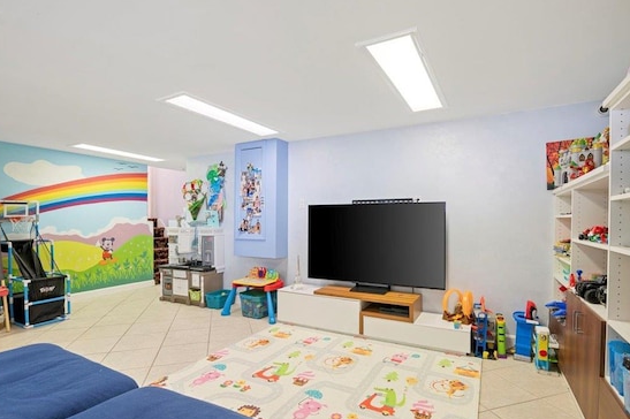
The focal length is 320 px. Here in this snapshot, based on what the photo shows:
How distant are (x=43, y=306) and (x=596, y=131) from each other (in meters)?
6.58

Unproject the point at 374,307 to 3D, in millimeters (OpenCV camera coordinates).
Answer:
(710, 1172, 3785)

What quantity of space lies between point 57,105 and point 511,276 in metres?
4.84

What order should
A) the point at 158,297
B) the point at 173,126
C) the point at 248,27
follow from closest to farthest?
the point at 248,27, the point at 173,126, the point at 158,297

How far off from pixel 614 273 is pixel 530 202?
172cm

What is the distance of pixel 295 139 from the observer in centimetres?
459

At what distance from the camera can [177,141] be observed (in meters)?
4.58

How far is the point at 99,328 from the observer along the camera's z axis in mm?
3967

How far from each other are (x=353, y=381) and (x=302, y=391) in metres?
0.45

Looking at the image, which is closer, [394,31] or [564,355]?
[394,31]

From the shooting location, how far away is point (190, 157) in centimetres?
566

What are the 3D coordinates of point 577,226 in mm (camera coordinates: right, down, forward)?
(2072, 135, 2532)

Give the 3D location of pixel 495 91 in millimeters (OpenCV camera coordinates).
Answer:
(1550, -1007, 2794)

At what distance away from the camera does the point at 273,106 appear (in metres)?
3.18

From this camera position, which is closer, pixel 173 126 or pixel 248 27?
pixel 248 27

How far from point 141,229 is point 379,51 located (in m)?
6.04

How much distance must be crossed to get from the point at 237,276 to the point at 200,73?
3.48m

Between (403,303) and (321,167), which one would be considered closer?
(403,303)

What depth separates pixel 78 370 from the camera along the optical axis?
5.10 feet

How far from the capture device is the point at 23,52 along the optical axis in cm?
216

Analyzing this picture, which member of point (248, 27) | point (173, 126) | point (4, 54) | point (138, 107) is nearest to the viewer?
point (248, 27)

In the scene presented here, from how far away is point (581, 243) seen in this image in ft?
7.69

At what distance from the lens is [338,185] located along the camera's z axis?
432 centimetres
